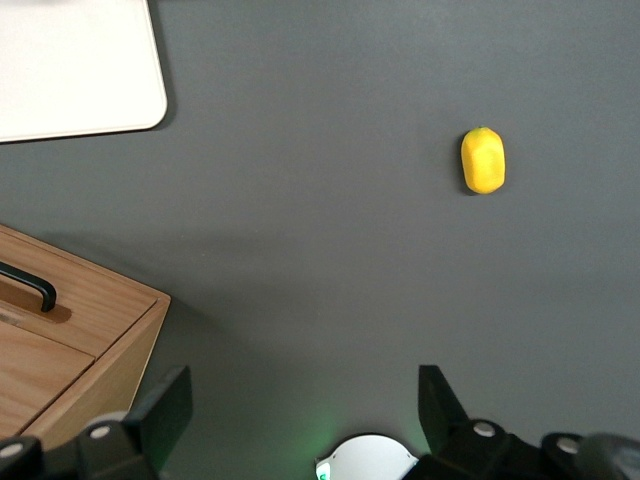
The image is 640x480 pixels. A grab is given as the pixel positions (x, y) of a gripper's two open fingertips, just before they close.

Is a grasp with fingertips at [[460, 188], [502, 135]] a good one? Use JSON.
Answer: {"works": true}

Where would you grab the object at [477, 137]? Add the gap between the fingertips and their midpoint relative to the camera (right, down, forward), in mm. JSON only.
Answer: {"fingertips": [[445, 163], [511, 158]], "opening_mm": 84, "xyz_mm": [194, -101, 485]}

